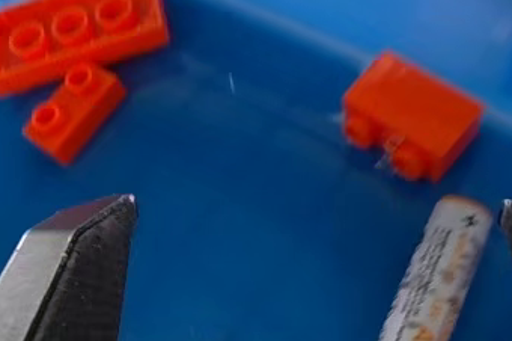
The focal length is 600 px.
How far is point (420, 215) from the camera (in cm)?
15.0
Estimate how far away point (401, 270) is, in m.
0.14
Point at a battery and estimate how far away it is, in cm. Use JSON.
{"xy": [425, 310], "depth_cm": 13.4}
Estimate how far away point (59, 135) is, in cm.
17.7
